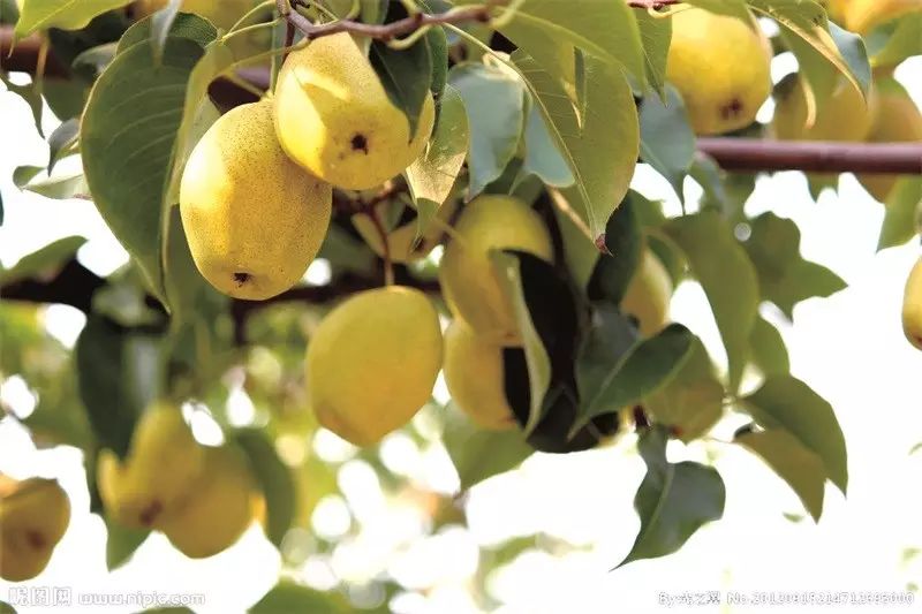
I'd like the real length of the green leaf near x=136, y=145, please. roughly 4 in
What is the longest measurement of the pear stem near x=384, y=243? roughly 2 in
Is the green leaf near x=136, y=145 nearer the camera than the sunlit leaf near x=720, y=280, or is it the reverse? the green leaf
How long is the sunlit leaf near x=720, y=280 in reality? roughly 4 in
